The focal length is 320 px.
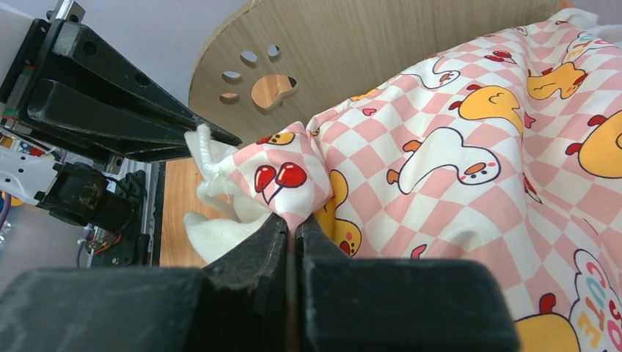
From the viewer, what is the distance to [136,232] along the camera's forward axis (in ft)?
1.809

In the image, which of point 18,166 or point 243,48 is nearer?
point 243,48

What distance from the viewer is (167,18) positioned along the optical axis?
0.609 metres

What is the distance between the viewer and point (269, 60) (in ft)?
0.922

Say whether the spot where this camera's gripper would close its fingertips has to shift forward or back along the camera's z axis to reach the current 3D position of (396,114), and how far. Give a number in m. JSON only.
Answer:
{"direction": "forward", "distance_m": 0.029}

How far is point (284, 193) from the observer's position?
0.123 m

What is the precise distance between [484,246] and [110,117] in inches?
8.17

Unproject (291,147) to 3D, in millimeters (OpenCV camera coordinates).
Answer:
(-7, -12, 136)

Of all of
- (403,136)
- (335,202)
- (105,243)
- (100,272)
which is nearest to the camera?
(100,272)

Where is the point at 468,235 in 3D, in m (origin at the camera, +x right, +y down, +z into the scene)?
(0.065, 0.025, 0.127)

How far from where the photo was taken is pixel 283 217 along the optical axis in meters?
0.122

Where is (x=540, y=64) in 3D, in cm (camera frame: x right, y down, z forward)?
(18.0, -8.4, 24.1)

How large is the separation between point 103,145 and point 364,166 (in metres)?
0.174

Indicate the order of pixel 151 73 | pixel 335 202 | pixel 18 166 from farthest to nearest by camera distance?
pixel 151 73, pixel 18 166, pixel 335 202

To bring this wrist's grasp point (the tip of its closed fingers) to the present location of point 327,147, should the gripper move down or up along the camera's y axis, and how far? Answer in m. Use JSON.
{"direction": "up", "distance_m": 0.032}

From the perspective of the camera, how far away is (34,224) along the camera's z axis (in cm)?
69.2

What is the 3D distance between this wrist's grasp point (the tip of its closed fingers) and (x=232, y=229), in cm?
3.9

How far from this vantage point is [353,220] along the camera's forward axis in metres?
0.144

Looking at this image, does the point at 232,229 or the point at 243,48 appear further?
the point at 243,48

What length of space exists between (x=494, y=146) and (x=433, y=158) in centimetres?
2.7

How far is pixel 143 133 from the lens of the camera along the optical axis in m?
0.200

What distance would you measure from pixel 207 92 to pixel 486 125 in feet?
0.765

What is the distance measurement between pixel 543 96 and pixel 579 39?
0.199 feet

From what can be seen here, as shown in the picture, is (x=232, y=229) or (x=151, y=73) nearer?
(x=232, y=229)

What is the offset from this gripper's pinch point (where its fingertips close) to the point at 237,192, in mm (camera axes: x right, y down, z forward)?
(-28, -9, 3)

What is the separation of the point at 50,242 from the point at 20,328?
80.1cm

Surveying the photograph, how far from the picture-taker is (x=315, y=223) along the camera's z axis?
0.390 ft
